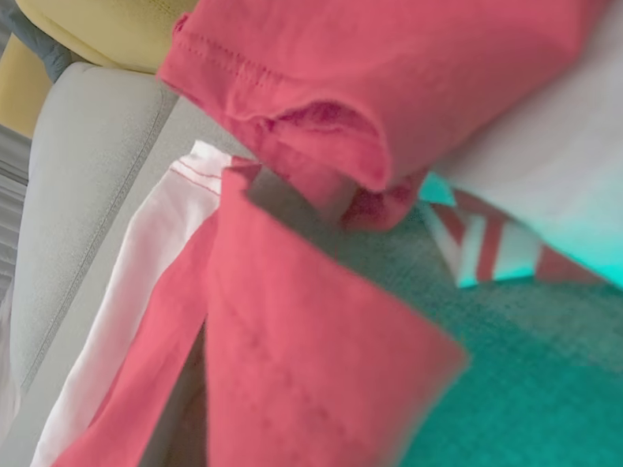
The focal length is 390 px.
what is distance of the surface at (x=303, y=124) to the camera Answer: 10.6 centimetres
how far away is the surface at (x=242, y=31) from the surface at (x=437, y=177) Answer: 7.8 centimetres
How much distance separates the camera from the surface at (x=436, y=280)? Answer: 9.8 centimetres
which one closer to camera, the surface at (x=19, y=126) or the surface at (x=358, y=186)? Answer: the surface at (x=358, y=186)
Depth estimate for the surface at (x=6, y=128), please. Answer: 281.8 centimetres
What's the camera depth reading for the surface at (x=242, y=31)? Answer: 12.4 centimetres
